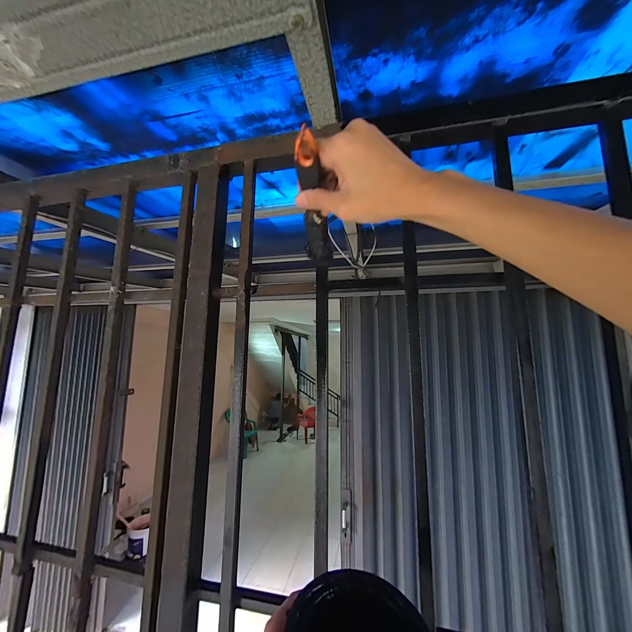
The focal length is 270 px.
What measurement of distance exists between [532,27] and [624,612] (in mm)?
819

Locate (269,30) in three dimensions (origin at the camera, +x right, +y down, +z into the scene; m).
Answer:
(-0.045, -0.274, 0.258)

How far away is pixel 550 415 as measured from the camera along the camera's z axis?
0.47 meters

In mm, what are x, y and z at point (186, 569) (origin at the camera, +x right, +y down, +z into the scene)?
(-160, 312, 332)

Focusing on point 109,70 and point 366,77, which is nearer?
point 109,70

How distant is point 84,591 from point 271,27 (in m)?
0.71

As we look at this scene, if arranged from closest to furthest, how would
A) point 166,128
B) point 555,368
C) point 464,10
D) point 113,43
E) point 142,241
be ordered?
point 113,43 < point 464,10 < point 555,368 < point 166,128 < point 142,241

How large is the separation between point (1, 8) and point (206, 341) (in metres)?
0.36

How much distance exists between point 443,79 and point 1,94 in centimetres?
60.5

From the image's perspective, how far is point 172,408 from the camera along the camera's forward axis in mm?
376

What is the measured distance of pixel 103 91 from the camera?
0.44 metres

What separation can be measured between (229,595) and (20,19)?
637mm

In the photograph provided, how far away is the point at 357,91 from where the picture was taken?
17.75 inches

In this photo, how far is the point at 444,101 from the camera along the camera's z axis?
47.1 centimetres

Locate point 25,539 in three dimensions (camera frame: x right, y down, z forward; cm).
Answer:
(-42.8, 32.9, 39.6)

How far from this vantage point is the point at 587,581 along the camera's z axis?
41.4 centimetres

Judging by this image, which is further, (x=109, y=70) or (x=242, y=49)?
(x=242, y=49)

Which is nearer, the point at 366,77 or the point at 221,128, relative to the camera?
the point at 366,77

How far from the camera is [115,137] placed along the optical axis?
0.56 metres

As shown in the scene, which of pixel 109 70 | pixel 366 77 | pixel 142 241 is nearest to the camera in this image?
pixel 109 70

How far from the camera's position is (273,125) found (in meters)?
0.53

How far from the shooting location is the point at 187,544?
0.34 meters

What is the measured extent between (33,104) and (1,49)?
27.8cm
